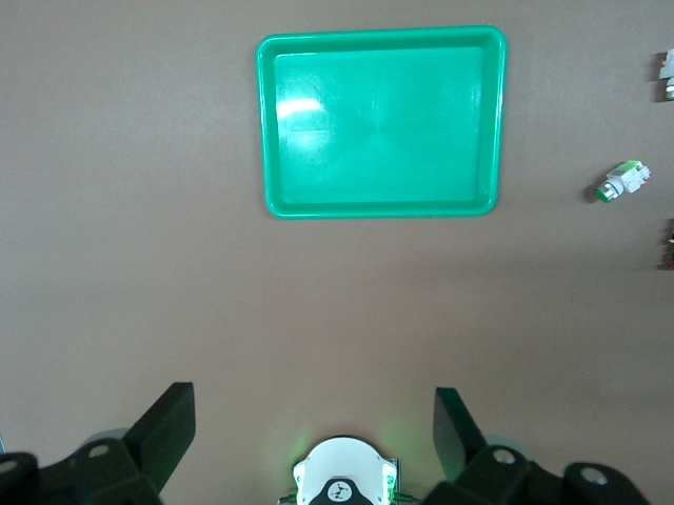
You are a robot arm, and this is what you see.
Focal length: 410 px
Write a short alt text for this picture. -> A robot gripper's view of a work surface with a green tray and a few small parts.
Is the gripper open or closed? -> It is open.
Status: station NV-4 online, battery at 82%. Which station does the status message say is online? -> NV-4
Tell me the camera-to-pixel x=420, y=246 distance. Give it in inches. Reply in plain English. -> Its depth is about 25.0 inches.
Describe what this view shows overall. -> A shiny green rectangular tray lies on a plain greyish-beige surface. Some small parts sit near the right edge, including a whitish-grey one with green accents. Black gripper fingers and a white rounded device reach in from the bottom.
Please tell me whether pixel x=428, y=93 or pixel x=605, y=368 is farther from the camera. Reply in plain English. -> It would be pixel x=605, y=368.
